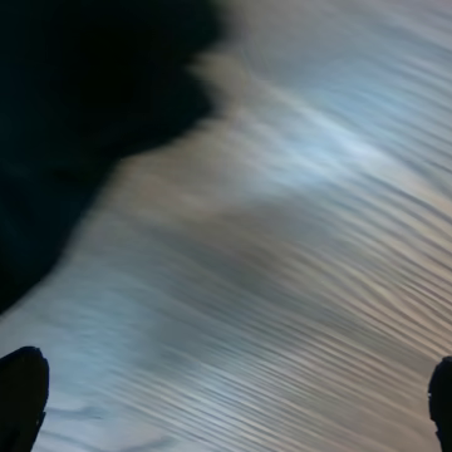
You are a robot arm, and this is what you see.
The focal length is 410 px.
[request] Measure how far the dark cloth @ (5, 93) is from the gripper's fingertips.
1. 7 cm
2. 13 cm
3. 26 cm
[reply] 2
